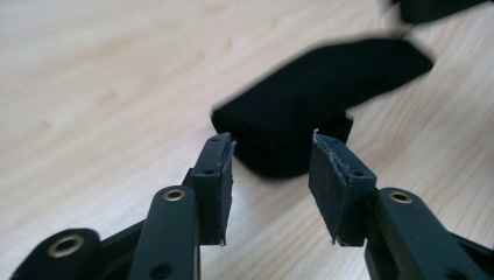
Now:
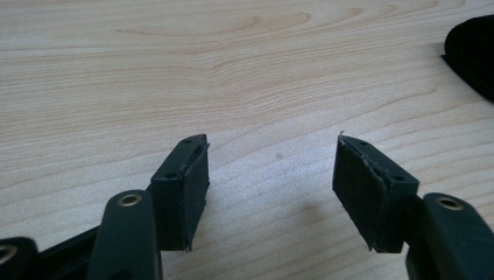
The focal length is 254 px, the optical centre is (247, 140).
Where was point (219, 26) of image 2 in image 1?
out of view
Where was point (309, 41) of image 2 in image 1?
[39, 163]
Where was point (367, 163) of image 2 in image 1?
on the gripper
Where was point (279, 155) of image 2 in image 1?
out of view
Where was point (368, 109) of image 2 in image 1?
hidden
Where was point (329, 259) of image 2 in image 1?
out of view
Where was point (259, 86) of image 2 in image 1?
out of view
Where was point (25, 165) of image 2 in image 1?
out of view
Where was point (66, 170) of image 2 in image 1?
out of view
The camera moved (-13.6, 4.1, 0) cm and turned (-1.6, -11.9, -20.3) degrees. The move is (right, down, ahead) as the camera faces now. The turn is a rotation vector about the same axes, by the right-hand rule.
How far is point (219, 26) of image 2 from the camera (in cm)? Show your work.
Same point in image 1: out of view, so can't triangulate
Depth ≈ 18.0 cm
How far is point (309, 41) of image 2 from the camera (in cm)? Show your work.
Same point in image 1: (39, 163)
Lens distortion: small
Without the rotation = (39, 163) rotated by (1.6, 11.9, 20.3) degrees = (119, 98)
Parallax in x = 119 − 309 = -190 px
Pixels from centre = 119 − 247 = -128 px
Depth = (focal length × move right − pixels from centre × move ahead) / parallax = (254 × (-13.6) − (-128) × 0) / (-190) = (-3454.4 − 0) / (-190) = -3454.4 / (-190) = 18.2 cm
